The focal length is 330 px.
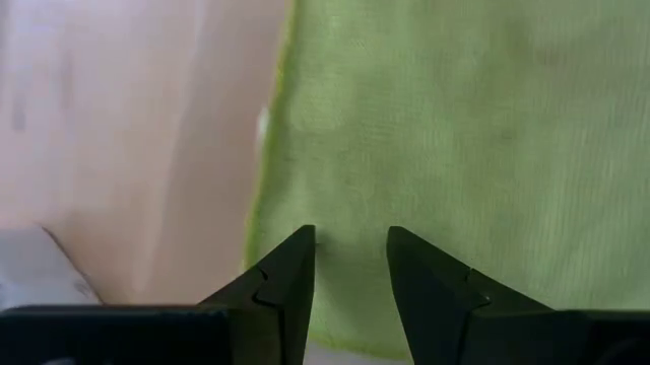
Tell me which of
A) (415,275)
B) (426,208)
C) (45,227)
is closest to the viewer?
(415,275)

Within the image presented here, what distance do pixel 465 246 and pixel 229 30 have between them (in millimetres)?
104

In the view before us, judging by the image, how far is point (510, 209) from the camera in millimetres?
101

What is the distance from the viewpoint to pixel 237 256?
120 millimetres

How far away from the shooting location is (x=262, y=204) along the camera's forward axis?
0.119 m

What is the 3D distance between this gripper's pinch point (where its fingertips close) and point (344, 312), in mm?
29

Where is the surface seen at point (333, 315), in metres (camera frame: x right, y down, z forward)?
(0.002, 0.048, 0.119)

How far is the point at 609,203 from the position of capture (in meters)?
0.095

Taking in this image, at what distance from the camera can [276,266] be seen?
75 mm

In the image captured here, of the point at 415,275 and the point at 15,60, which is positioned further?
the point at 15,60

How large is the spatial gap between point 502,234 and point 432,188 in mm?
26

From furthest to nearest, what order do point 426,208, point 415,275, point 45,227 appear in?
point 45,227
point 426,208
point 415,275

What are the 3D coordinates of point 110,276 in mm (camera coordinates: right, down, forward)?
(-89, 37, 133)

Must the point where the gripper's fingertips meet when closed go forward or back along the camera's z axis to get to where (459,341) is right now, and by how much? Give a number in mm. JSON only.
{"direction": "back", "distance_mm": 47}

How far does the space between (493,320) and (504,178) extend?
0.062m

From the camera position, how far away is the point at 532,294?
10.4 cm

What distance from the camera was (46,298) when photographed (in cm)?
12.6

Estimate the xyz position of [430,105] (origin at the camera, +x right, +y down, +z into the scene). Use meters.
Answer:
(0.032, -0.025, 0.102)

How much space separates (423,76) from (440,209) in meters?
0.042

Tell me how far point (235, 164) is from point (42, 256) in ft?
0.317

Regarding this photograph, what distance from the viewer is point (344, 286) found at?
11.7 centimetres

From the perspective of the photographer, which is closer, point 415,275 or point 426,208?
point 415,275

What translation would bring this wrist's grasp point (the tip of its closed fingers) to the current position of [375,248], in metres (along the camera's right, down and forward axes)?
(0.006, 0.003, 0.003)

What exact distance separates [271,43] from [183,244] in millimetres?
79

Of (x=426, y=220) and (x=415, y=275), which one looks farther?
(x=426, y=220)

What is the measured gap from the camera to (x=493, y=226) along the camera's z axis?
0.103 metres

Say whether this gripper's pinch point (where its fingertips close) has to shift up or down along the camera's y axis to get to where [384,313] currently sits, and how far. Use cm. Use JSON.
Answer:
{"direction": "down", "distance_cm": 2.6}
